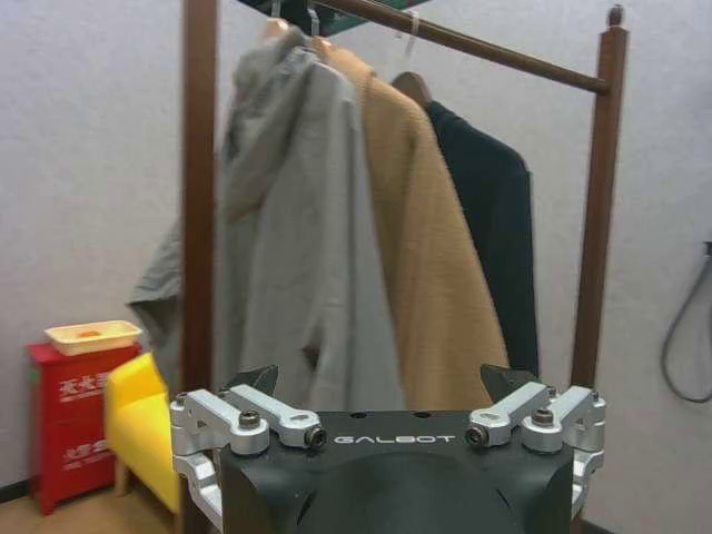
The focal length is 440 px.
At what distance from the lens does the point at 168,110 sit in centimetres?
191.4

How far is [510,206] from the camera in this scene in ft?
1.583

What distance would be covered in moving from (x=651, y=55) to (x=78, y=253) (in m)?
2.203

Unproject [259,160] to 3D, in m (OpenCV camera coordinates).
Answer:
(-0.097, -0.112, 0.434)

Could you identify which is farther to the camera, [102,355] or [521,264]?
[102,355]

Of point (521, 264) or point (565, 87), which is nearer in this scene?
point (521, 264)

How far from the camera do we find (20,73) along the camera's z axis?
1.536 metres

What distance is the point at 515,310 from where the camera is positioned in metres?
0.467

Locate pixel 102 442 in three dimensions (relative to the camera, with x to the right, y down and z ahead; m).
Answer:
(-0.973, 0.647, 1.656)

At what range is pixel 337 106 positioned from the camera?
36.1cm

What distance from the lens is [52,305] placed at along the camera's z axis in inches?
66.13

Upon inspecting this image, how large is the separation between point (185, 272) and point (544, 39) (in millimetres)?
1751

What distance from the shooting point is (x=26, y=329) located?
1.625 metres

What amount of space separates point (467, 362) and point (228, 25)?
2.190 m

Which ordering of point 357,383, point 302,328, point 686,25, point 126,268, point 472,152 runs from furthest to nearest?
point 126,268, point 686,25, point 472,152, point 302,328, point 357,383

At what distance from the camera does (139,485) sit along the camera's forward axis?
5.519 ft

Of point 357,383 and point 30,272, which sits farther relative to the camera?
point 30,272

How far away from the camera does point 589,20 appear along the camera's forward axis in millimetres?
1556

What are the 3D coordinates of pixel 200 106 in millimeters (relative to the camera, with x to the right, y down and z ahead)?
(-161, -171, 447)

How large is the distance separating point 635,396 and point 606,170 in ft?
3.392

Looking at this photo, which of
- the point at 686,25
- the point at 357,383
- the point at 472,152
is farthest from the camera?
the point at 686,25

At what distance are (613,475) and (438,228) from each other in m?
1.626

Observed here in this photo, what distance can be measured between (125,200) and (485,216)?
1.766 metres
